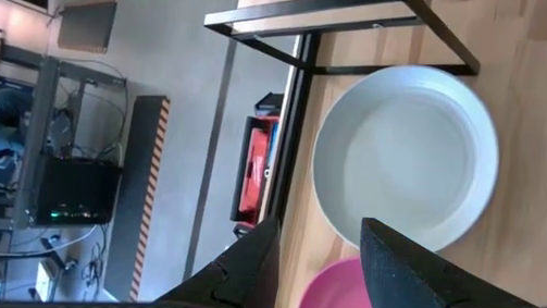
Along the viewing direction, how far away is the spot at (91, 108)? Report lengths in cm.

The spot at (91, 108) sits about 282.2cm away.

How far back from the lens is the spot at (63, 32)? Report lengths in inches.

It's 162.7in away.

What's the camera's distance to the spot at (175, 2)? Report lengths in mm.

2538mm, roughly.

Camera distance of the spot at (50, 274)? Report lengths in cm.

309.3cm from the camera.

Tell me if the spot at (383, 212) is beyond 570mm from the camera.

Nope

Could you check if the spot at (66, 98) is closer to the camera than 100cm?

Nope

